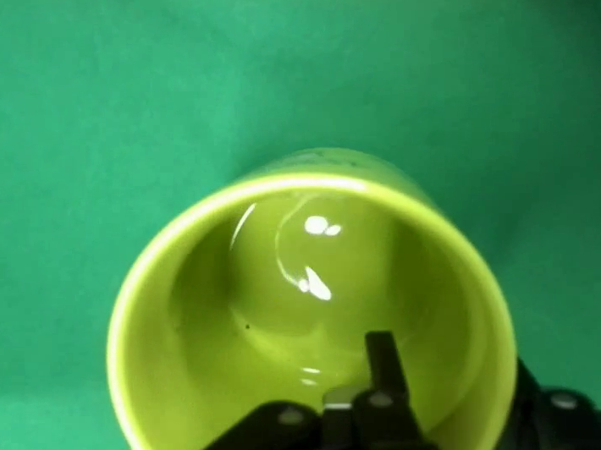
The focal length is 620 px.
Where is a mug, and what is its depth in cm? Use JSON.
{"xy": [317, 255], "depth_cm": 20.5}
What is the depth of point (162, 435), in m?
0.143
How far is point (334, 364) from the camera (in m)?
0.212
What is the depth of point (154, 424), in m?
0.142
